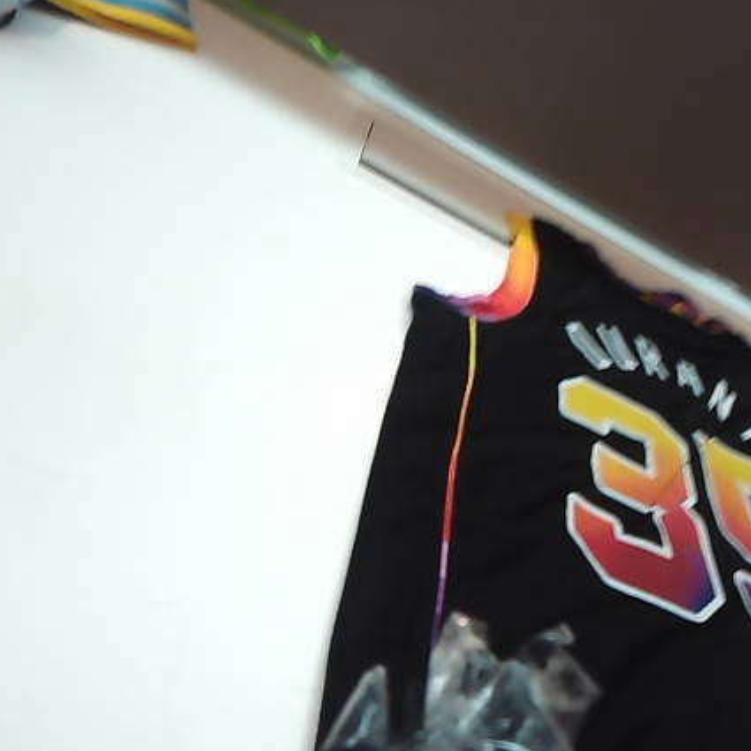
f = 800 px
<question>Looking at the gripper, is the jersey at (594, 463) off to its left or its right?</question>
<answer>Right</answer>
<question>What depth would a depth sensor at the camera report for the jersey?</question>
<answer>Roughly 46.8 cm</answer>
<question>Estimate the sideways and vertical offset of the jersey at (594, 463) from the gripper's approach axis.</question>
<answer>Right: 7.6 cm, then down: 18.5 cm</answer>
